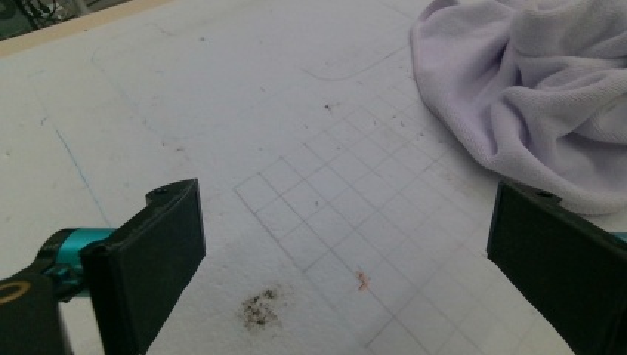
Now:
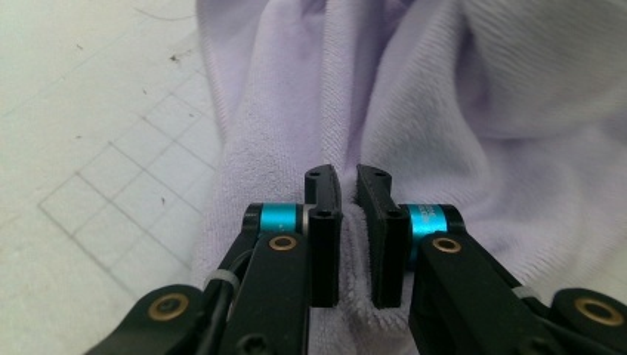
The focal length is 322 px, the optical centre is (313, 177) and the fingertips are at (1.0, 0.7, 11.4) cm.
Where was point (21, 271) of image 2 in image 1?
[222, 228]
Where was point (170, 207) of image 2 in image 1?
[321, 209]
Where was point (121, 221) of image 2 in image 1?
[287, 210]
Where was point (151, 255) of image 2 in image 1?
[307, 238]
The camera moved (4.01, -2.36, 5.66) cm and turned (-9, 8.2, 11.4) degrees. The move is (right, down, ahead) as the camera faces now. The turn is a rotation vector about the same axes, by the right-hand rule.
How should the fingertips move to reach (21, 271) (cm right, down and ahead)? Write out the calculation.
In image 1: (222, 228)
Lens distortion: small
With the camera's turn undone = (222, 228) rotated by (9, -8.2, -11.4) degrees = (180, 201)
Parallax in x = 180 - 21 = 159 px
Pixels from centre = 180 - 313 = -133 px
Depth = (focal length * move right - pixels from centre * move ahead) / parallax = (322 * 4.01 - (-133) * 5.66) / 159 = (1291.22 - (-752.78)) / 159 = 2044 / 159 = 12.9 cm
Right of the camera = (x - centre x) * depth / focal length = (21 - 313) * 12.9 / 322 = -11.7 cm
Down from the camera = (y - centre y) * depth / focal length = (271 - 177) * 12.9 / 322 = 3.8 cm
From the fingertips = (right, down, depth) - fingertips = (-11.7, 3.8, 12.9) - (1.0, 0.7, 11.4) = (-12.7, 3.1, 1.5) cm
Between the fingers? no
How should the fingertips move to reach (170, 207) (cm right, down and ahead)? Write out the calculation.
In image 1: (321, 209)
Lens distortion: small
With the camera's turn undone = (321, 209) rotated by (9, -8.2, -11.4) degrees = (276, 161)
Parallax in x = 276 - 170 = 106 px
Pixels from centre = 276 - 313 = -37 px
Depth = (focal length * move right - pixels from centre * move ahead) / parallax = (322 * 4.01 - (-37) * 5.66) / 106 = (1291.22 - (-209.42)) / 106 = 1500.64 / 106 = 14.2 cm
Right of the camera = (x - centre x) * depth / focal length = (170 - 313) * 14.2 / 322 = -6.3 cm
Down from the camera = (y - centre y) * depth / focal length = (207 - 177) * 14.2 / 322 = 1.3 cm
From the fingertips = (right, down, depth) - fingertips = (-6.3, 1.3, 14.2) - (1.0, 0.7, 11.4) = (-7.3, 0.6, 2.8) cm
Between the fingers? no
